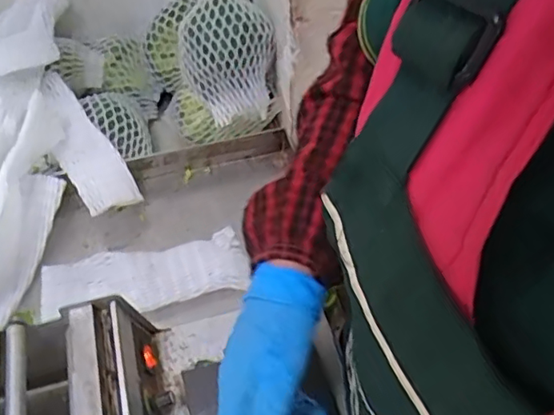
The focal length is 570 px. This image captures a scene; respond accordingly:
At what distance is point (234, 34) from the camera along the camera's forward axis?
27.15 inches

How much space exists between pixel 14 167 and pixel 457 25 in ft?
1.755

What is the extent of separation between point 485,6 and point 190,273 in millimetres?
453

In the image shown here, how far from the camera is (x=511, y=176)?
196mm

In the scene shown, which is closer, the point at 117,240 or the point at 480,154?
the point at 480,154

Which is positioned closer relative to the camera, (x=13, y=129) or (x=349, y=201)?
(x=349, y=201)

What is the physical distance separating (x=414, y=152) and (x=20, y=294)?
51.4 cm

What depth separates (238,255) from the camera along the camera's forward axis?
62.6 cm

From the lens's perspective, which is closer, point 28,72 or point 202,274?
point 202,274

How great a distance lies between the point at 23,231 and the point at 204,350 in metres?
0.257

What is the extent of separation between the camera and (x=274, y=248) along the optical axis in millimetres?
384

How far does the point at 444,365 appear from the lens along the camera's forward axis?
212 mm

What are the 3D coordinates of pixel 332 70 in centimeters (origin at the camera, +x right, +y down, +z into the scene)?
(4.2, -10.4, 44.1)

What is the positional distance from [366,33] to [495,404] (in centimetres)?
28.7

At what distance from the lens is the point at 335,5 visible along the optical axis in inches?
24.19

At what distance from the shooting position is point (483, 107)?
20.6 cm

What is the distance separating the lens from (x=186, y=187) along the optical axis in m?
0.723

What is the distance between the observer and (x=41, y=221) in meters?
0.634

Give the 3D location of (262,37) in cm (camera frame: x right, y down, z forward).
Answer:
(-1.9, -21.0, 70.9)

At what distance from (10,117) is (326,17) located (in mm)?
383

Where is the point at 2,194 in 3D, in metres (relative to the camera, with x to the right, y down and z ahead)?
(-0.291, -0.014, 0.593)

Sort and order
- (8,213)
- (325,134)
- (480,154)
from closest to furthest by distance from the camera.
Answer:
(480,154) < (325,134) < (8,213)

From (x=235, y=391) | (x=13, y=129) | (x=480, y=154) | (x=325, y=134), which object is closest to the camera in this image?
(x=480, y=154)
